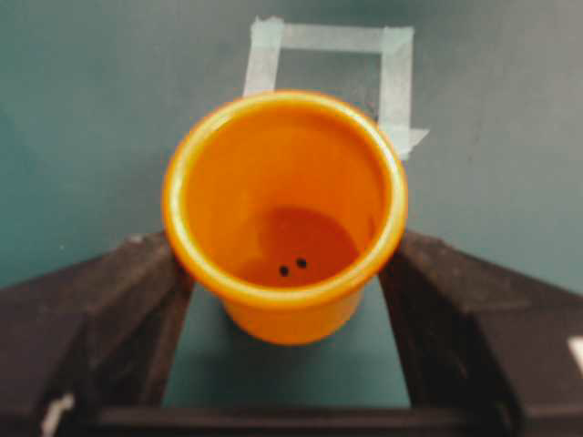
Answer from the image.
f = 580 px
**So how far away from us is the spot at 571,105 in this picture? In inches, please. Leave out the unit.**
8

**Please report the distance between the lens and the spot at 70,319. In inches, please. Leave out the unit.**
4

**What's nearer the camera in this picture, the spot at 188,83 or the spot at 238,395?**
spot at 238,395

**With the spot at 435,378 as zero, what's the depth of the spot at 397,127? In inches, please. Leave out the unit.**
3

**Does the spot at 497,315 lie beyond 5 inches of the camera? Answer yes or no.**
No

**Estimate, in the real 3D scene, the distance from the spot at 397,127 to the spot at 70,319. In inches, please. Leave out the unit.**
6

